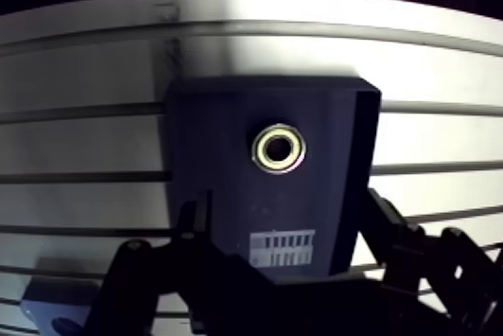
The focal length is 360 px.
the white printed label at (281,248) tip-to-tip length (millimetres) = 50
